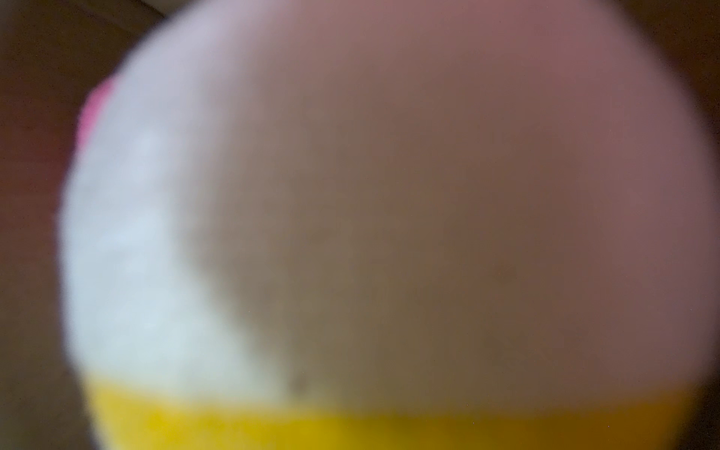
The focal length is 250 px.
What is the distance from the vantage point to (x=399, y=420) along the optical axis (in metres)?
0.063

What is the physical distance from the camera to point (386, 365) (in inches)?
2.04

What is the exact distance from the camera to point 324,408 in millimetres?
68

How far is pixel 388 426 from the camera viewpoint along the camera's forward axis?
0.201ft
